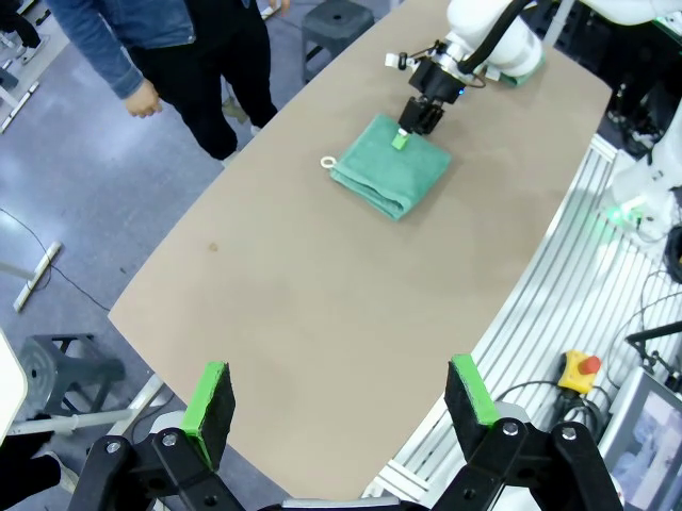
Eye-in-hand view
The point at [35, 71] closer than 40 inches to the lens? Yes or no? no
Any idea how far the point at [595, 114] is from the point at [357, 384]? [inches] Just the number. 32.8
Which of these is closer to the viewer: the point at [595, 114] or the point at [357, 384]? point at [357, 384]
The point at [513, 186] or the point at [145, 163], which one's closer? point at [513, 186]
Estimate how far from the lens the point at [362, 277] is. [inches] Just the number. 27.1
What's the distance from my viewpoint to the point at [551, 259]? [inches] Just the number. 31.9
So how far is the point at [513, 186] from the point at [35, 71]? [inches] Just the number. 137.5
